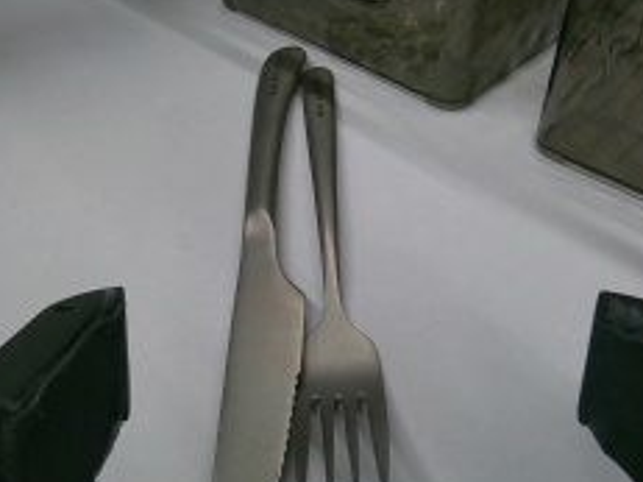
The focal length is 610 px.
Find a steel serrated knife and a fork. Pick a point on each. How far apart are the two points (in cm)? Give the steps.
Steel serrated knife: pixel (268, 302), depth ≈ 17.1 cm
Fork: pixel (340, 383), depth ≈ 15.3 cm
Gap in the image plane ≈ 2.7 cm
Depth gap = 17.1 − 15.3 = 1.8 cm
Straight-line distance = √(gap in the image plane² + depth gap²) = √(2.7² + 1.8²) = 3.2 cm
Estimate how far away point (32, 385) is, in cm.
6.6
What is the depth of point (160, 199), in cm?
21.2
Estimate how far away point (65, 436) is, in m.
0.072
